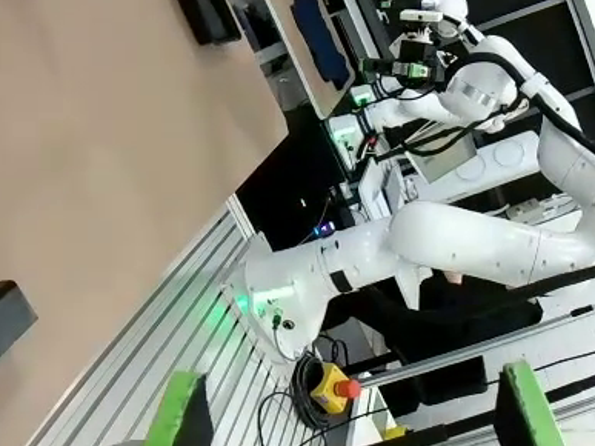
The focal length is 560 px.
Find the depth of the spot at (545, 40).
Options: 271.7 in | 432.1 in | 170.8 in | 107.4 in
170.8 in
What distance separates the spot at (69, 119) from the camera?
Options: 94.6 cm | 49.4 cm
49.4 cm
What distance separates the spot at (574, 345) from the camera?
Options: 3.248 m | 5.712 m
3.248 m
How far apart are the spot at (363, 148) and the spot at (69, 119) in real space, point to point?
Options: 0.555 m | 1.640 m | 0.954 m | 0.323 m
1.640 m
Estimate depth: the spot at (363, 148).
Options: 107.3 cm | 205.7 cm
205.7 cm
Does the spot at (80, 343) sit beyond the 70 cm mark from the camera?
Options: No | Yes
No
